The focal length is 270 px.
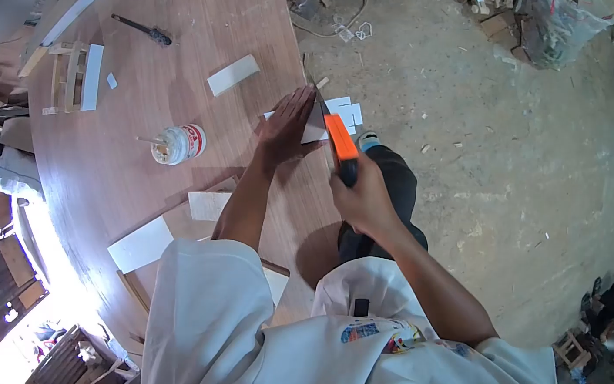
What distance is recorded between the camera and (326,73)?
1223 millimetres

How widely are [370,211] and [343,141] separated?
9.5cm

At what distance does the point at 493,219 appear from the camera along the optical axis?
4.469ft

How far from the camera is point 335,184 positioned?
1.121ft

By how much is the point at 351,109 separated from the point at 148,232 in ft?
2.089

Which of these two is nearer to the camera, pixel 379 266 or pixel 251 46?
pixel 379 266

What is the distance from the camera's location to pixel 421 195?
1.348m

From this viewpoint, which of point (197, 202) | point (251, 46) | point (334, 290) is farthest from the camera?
point (197, 202)

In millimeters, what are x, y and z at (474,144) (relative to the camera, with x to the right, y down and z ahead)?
(902, -254, 1233)

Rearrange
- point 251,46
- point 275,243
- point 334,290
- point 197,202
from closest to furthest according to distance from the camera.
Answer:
point 334,290, point 251,46, point 197,202, point 275,243

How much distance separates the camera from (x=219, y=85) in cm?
54.4

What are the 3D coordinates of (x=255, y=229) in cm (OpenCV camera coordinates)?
(-7.2, 5.2, 36.8)

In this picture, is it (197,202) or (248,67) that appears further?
(197,202)

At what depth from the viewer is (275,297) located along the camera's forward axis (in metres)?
0.685

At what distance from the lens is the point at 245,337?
0.185m

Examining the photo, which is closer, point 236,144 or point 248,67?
point 248,67

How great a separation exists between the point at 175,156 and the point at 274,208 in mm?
260

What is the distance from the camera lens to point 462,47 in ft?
3.586

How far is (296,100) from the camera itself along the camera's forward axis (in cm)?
52.9

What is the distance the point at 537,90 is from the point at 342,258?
1.621 metres

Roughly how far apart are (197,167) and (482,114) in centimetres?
139.3

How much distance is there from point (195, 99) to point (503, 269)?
6.700ft

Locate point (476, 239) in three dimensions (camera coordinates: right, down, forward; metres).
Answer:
(1.029, 0.308, 1.393)
